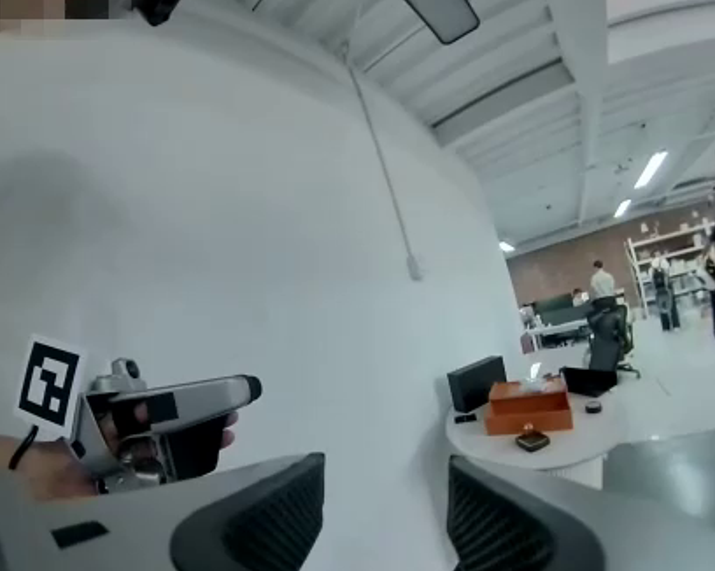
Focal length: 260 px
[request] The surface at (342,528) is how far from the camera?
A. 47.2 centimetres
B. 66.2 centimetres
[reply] A
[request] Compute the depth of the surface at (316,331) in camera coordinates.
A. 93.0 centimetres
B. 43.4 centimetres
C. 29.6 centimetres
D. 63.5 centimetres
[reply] D
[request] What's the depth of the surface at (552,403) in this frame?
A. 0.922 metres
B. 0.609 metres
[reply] B
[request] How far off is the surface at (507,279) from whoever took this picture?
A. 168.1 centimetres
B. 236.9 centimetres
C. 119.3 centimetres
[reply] B
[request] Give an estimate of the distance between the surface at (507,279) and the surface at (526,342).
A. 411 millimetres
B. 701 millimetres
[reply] B
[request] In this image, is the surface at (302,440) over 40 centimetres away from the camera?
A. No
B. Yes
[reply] B
